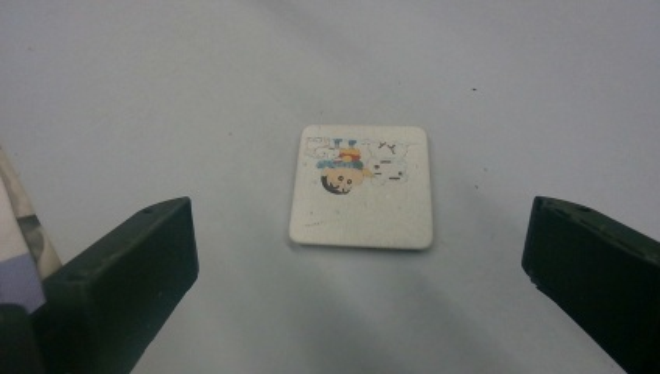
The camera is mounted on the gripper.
How wide does the square card measure? Round it.
Answer:
0.06 m
What distance separates the square card from the camera? Round it.
Answer:
0.14 m
